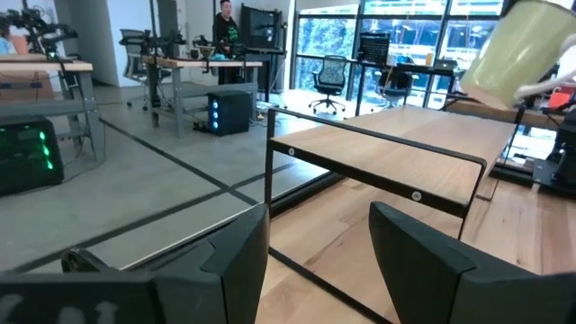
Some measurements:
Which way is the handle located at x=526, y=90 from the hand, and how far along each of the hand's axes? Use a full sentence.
Relative to the gripper's fingertips, the handle located at x=526, y=90 is positioned 30.8cm to the right, 1.7cm up and 30.6cm forward.
